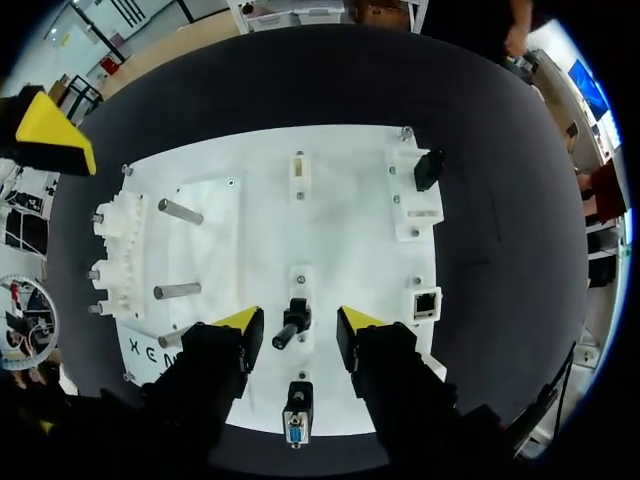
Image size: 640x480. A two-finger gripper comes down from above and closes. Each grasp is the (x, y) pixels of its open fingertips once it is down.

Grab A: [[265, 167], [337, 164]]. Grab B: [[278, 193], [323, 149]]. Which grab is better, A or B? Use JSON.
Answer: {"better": "A", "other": "slips"}

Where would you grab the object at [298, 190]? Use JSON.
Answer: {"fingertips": [[276, 172], [325, 171]]}

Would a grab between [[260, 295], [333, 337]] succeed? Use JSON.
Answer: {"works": true}

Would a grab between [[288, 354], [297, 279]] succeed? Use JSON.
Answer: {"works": true}

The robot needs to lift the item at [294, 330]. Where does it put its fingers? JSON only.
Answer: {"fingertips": [[265, 314], [327, 316]]}

